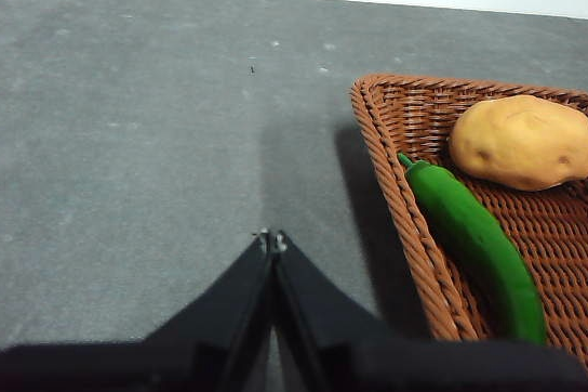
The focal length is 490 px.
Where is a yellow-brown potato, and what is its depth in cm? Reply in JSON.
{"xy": [525, 142], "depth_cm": 31.2}
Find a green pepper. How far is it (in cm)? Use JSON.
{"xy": [470, 234], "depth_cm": 26.5}
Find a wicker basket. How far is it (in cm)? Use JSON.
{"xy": [559, 225], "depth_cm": 31.7}
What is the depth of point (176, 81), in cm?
46.3
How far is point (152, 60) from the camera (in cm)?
49.8
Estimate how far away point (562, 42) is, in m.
0.677
